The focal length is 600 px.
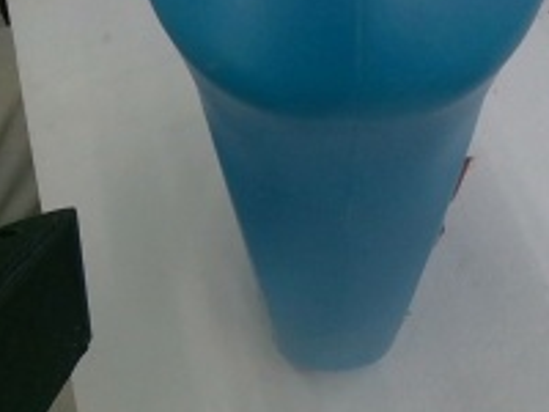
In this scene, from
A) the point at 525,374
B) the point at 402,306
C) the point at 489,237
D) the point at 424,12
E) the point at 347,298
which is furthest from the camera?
the point at 489,237

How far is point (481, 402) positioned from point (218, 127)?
15.4 cm

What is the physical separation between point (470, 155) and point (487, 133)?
0.013 m

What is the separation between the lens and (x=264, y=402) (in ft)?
0.656

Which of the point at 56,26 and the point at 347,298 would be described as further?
the point at 56,26

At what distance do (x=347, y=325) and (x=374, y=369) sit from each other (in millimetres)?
65

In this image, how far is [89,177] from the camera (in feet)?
0.794

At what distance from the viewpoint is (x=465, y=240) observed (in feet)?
0.715

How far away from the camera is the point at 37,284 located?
80 mm

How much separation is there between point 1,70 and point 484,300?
0.382m

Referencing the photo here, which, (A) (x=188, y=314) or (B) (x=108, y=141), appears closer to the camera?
(A) (x=188, y=314)

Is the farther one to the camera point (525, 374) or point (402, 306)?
point (525, 374)

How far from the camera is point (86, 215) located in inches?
9.25

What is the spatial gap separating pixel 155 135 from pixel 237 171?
165 mm

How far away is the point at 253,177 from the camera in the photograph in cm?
8.7

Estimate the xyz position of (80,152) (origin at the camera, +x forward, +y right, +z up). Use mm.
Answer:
(248, -79, 22)

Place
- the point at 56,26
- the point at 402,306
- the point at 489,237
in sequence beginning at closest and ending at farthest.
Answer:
the point at 402,306 < the point at 489,237 < the point at 56,26

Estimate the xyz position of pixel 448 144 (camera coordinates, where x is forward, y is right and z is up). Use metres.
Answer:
(0.079, 0.023, 0.008)

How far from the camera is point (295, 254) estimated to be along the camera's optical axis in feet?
0.350

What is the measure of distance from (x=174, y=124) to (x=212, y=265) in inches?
2.54

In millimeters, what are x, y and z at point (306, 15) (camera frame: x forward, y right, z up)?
(61, 3, 20)

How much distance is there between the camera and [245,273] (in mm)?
220

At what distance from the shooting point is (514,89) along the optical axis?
244mm
